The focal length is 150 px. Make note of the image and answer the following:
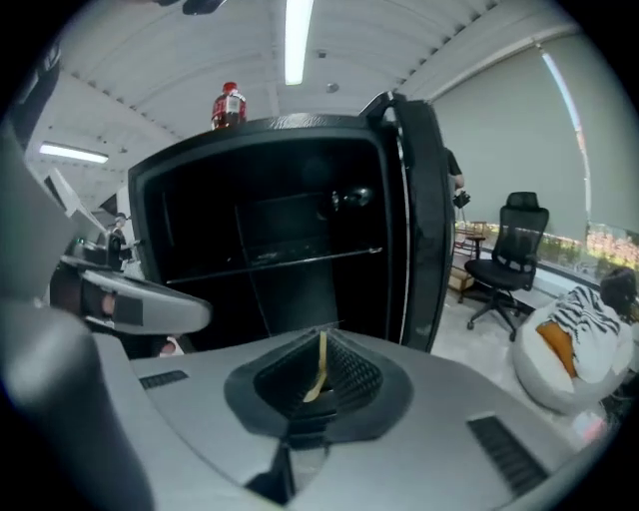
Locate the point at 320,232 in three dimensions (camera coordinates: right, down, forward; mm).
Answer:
(-2, -71, 457)

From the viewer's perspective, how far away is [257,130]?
0.471ft

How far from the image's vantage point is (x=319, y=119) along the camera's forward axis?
0.149 meters

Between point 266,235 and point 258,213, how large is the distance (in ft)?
0.226

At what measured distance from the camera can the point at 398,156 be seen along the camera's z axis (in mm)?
162

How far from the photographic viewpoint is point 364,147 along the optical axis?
0.176 m

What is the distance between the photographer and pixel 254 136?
146 mm

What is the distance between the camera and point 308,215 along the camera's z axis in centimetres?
43.8

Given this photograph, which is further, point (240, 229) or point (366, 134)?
point (240, 229)

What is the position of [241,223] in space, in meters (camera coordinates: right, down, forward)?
(-0.238, -0.096, 0.410)

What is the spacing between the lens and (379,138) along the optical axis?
6.43 inches

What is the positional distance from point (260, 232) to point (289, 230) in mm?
87

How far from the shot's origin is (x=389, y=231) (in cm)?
19.5

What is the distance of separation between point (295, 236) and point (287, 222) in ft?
0.157

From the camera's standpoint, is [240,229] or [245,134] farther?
[240,229]

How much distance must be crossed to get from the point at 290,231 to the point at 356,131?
0.327m
